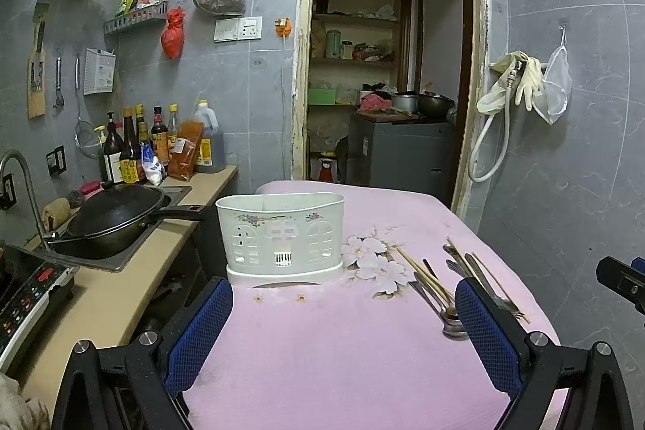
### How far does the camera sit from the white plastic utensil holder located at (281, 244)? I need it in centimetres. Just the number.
37.4

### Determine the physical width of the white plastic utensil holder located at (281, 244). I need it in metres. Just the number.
0.179

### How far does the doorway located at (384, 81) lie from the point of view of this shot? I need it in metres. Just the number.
2.178

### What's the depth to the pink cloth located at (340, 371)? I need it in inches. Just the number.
10.4

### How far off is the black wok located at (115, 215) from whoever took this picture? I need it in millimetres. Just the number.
477

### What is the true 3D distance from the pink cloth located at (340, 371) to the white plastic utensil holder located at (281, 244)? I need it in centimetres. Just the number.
18.9

